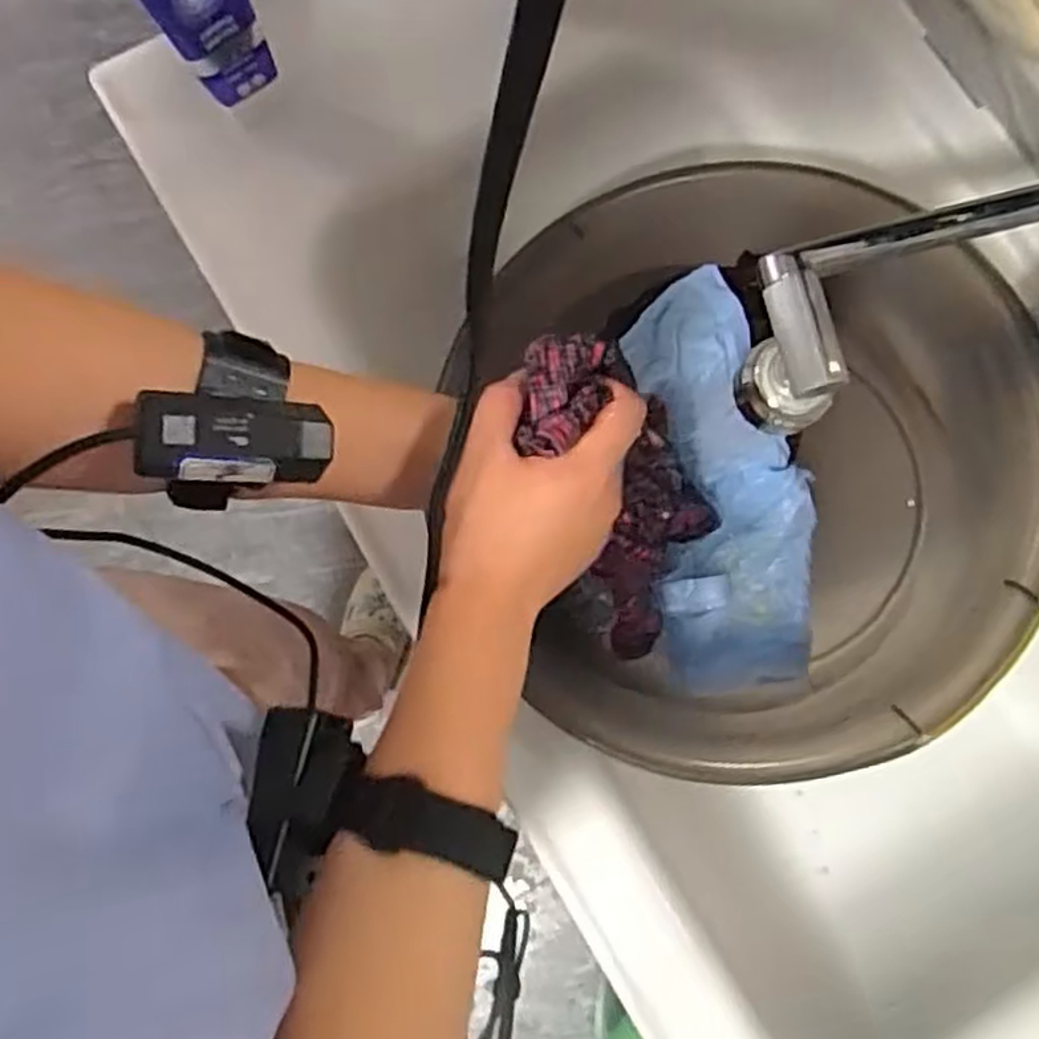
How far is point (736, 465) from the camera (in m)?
0.577
